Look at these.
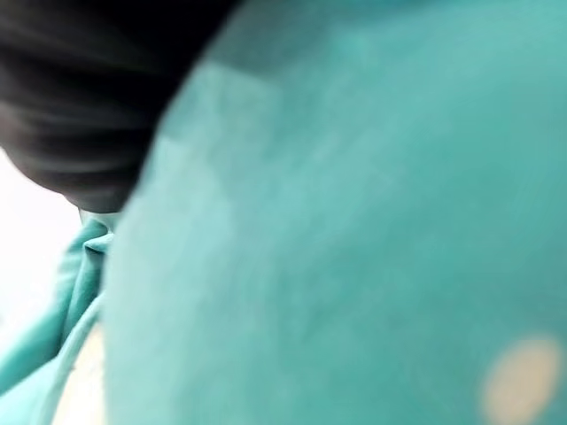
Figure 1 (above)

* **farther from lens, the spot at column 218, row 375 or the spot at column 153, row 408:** the spot at column 153, row 408
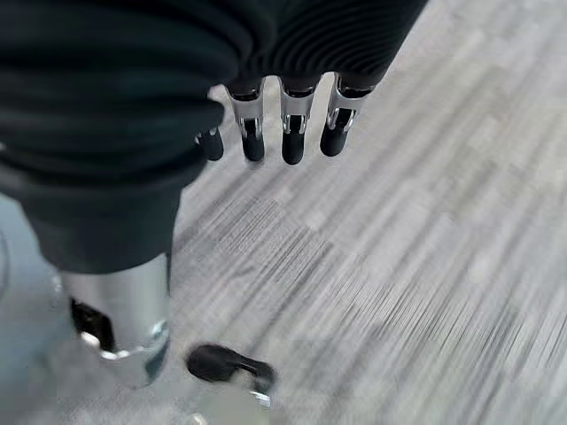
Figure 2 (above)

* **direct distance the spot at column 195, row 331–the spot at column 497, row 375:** 62.3 centimetres
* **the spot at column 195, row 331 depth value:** 59.8 centimetres
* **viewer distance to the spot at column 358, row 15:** 7.7 centimetres
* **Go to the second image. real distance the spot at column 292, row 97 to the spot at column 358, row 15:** 6.3 centimetres
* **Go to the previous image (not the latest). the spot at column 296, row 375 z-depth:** 4.4 centimetres
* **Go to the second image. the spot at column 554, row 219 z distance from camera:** 63.9 centimetres
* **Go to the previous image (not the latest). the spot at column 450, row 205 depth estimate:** 3.9 centimetres
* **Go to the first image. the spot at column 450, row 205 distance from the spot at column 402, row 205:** 0.6 centimetres
